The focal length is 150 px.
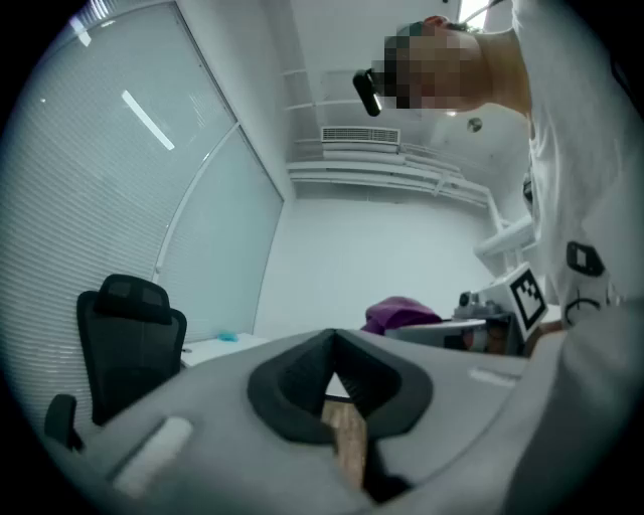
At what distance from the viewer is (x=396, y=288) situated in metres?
1.609

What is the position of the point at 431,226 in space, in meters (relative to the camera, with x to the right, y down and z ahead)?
(1.519, -0.429, 1.868)

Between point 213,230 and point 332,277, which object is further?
point 332,277

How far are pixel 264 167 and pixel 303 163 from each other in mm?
565

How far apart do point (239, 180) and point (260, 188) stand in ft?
0.969

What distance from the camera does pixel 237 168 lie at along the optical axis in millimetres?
1064

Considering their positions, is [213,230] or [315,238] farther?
[315,238]

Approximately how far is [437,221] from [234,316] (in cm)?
278.6

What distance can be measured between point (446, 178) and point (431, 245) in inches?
34.78

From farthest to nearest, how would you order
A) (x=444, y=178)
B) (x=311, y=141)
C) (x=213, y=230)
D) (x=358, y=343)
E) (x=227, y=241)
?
(x=311, y=141) → (x=444, y=178) → (x=227, y=241) → (x=213, y=230) → (x=358, y=343)

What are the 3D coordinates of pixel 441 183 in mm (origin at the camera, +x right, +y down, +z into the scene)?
(1470, -922, 1513)

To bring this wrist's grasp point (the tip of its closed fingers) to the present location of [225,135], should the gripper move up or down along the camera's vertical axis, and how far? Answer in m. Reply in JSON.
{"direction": "up", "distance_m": 0.969}

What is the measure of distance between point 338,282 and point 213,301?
1.216 metres

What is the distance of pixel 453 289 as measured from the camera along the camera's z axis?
1542 millimetres

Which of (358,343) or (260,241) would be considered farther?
(260,241)

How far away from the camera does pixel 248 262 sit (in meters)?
1.390

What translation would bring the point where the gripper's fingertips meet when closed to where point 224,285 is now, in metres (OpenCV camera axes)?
(-0.825, 0.180, 1.007)

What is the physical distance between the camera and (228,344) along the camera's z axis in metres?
0.936

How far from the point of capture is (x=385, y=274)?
1675 millimetres

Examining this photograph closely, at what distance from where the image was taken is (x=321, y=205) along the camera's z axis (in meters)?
2.102

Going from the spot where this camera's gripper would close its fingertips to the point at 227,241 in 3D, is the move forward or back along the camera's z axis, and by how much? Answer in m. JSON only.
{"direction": "forward", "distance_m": 0.998}

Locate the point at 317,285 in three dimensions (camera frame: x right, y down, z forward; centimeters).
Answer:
(-6.9, 31.4, 166.6)

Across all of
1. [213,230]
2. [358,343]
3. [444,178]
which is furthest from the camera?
[444,178]

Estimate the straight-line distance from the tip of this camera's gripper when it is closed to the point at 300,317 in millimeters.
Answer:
1573

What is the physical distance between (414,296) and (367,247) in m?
0.788

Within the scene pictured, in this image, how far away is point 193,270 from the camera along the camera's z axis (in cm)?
82.2

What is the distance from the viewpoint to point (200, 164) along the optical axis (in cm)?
73.2
